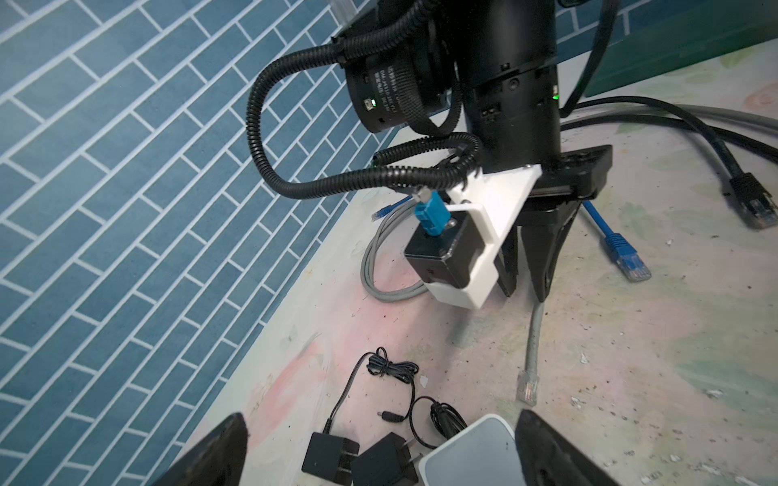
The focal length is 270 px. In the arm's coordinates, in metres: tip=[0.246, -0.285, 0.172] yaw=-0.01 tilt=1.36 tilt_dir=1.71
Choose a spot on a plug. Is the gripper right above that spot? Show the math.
Plug: pixel (382, 466)
Spot straight below the gripper: below the image
Offset right in the image ≈ -0.092 m
Offset up in the image ≈ 0.031 m
Image right, in the arm's axes = (cos(yaw), sin(yaw)) = (cos(-0.01), sin(-0.01)) = (1.000, -0.010)
Image up, in the arm's axes = (-sin(yaw), cos(yaw)) = (0.010, 1.000)
Move = offset right * image right + offset up * image up = -0.092 * (1.000, -0.010) + 0.031 * (0.010, 1.000) = (-0.092, 0.032) m
Goal = tip + move = (0.246, -0.285) + (-0.092, 0.032) = (0.154, -0.253) m
Distance to move = sqrt((-0.092)^2 + 0.032^2) = 0.097 m
Lined up (within 0.02 m)? 0.097 >= 0.02, so no
